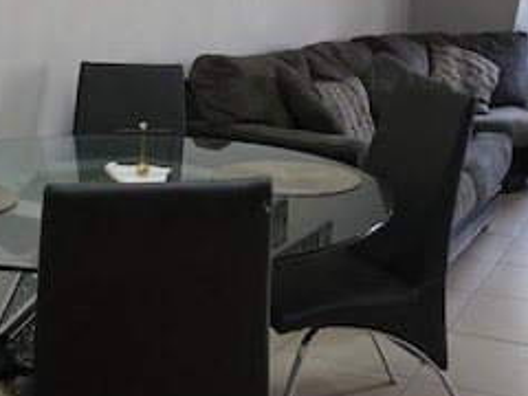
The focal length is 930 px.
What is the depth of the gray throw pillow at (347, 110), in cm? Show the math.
Opposite edges: (341, 78), (365, 143)
Real size ≈ 31.4 cm
Size in the image = sqrt((365 - 341)^2 + (143 - 78)^2) = 69 px
Distance = focal length * real size / size in the image = 930 * 31.4 / 69 = 423.2 cm
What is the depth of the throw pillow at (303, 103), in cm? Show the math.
Opposite edges: (280, 63), (323, 134)
Real size ≈ 33.0 cm
Size in the image = sqrt((323 - 280)^2 + (134 - 63)^2) = 83 px
Distance = focal length * real size / size in the image = 930 * 33.0 / 83 = 369.8 cm
